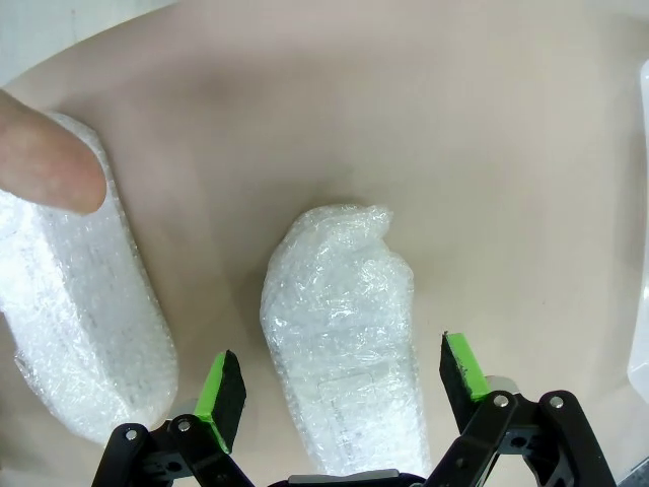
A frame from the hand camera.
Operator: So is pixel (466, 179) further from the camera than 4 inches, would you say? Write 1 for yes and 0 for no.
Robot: 1
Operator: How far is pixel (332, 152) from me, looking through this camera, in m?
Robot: It's 0.185 metres away.
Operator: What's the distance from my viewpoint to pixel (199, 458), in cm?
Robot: I'd say 8.1 centimetres.
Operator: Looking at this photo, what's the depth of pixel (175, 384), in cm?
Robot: About 19.8 centimetres from the camera.
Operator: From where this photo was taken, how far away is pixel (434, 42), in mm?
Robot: I'd estimate 172 millimetres.
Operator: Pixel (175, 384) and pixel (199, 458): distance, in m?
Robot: About 0.132 metres.
